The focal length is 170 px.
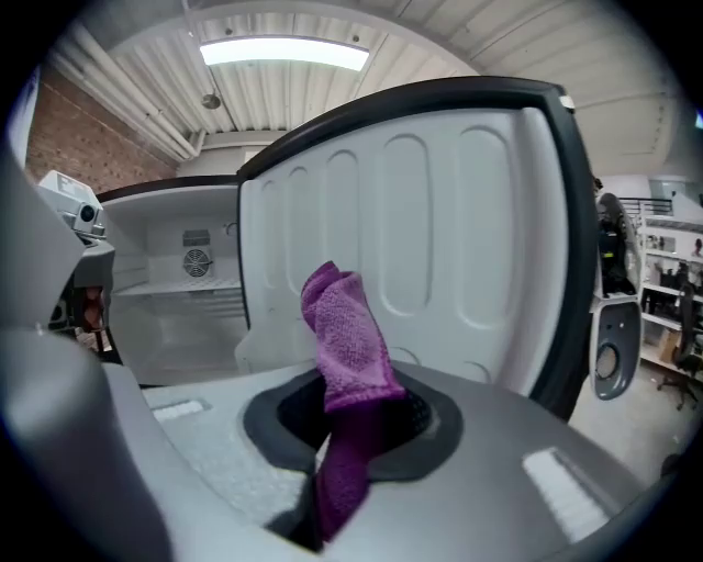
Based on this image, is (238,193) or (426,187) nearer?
(426,187)

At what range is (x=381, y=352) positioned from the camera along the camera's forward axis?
0.273 ft

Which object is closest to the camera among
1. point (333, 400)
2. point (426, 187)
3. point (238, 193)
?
point (333, 400)

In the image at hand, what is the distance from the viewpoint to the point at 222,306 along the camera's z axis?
0.424 metres

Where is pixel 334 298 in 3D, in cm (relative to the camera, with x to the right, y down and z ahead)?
(-1.3, 1.2, 10.0)

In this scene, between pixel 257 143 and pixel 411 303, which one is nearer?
pixel 411 303

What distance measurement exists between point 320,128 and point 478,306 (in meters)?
0.205

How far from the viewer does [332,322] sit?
9.5 cm

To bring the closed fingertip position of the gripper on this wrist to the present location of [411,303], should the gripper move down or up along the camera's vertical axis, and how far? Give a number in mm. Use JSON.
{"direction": "up", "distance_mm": 35}

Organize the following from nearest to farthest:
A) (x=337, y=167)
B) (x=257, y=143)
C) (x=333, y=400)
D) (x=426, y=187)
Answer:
(x=333, y=400)
(x=426, y=187)
(x=337, y=167)
(x=257, y=143)

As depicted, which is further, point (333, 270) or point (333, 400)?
point (333, 270)

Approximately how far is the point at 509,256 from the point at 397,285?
0.079 meters

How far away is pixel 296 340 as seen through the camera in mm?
201

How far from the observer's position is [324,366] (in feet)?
0.269

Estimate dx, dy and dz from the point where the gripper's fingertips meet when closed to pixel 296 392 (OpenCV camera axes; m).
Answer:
(-0.020, -0.002, -0.042)

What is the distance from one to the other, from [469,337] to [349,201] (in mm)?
141

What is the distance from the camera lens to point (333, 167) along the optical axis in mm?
138

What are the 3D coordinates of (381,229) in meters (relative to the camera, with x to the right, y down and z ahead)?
(0.020, -0.038, 0.125)

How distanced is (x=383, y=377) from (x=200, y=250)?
55.9 cm

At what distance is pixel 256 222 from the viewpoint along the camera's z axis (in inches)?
7.94

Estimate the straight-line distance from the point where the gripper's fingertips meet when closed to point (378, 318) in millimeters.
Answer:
44

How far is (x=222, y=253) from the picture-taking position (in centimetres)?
40.2

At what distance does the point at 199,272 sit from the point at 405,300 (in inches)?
21.46

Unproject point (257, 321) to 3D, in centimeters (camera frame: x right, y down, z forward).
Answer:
(-14.4, 6.3, 22.3)

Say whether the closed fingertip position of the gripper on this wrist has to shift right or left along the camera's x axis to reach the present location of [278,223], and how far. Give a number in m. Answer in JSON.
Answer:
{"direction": "left", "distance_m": 0.087}

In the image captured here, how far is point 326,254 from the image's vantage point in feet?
0.511

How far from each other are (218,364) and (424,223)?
20.64 inches
